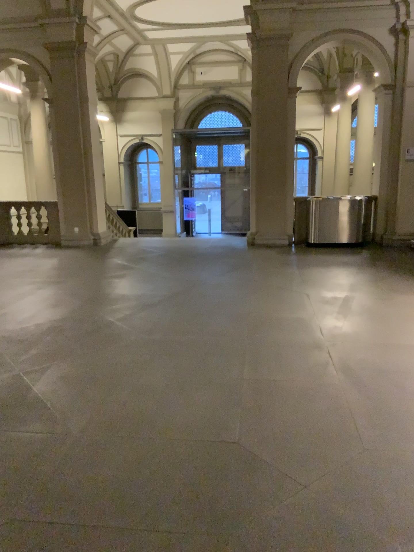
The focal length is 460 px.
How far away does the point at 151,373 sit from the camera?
369cm

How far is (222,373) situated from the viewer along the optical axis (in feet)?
12.0

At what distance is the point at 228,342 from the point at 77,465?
2.05 metres

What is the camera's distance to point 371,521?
6.84ft

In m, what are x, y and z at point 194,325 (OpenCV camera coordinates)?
(-0.13, 0.58, 4.80)

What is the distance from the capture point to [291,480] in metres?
2.37

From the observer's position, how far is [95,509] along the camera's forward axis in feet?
7.21

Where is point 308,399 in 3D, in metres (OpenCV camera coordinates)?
(0.71, 0.90, 3.21)

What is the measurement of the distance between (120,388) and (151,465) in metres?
0.99

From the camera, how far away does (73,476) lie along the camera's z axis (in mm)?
2428

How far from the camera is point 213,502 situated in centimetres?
223

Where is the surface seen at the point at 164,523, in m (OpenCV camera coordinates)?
(-0.19, 1.16, 2.11)

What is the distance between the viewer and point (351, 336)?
440cm

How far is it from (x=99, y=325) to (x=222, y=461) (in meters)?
2.62

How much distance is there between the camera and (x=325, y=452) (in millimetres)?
2590

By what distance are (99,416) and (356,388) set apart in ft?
5.98

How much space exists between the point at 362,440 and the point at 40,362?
8.61 feet
